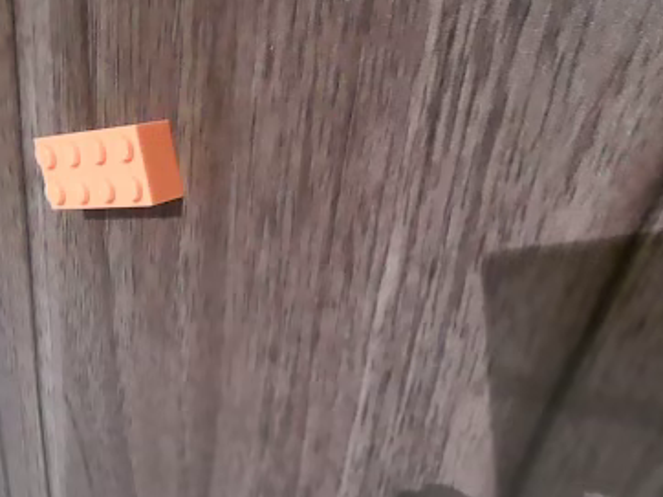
Input: Camera distance of the orange lego block @ [121, 165]? A rough figure will do.
Output: approximately 14cm
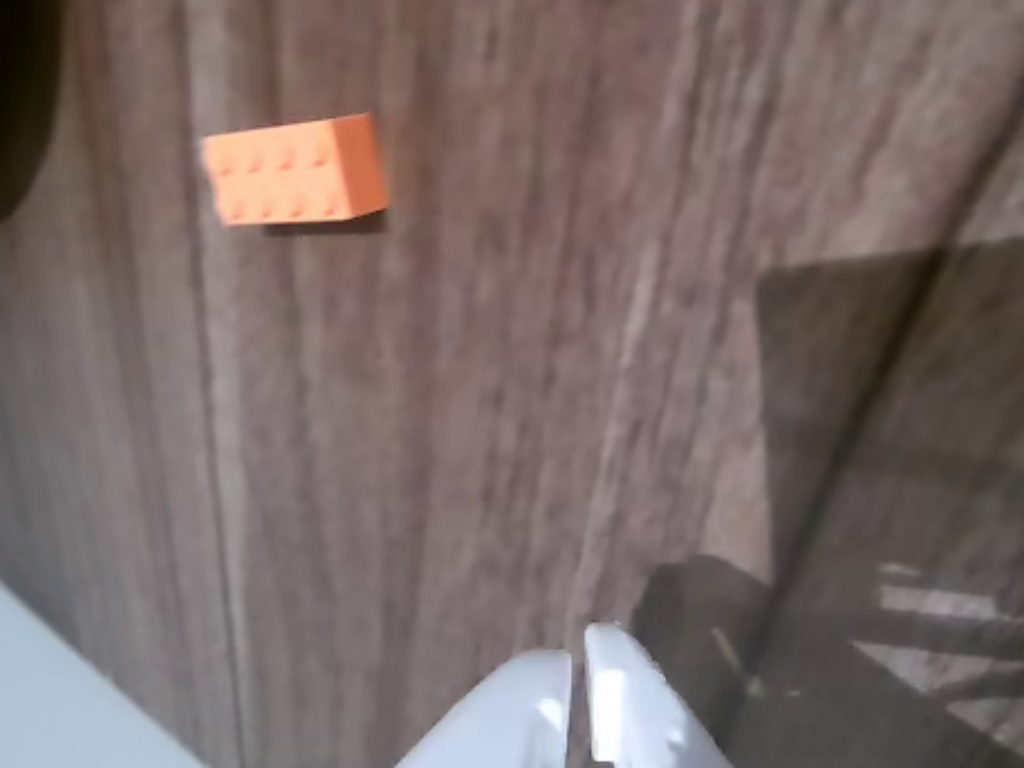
Input: Camera distance of the orange lego block @ [312, 171]? A rough figure will do.
Output: approximately 14cm
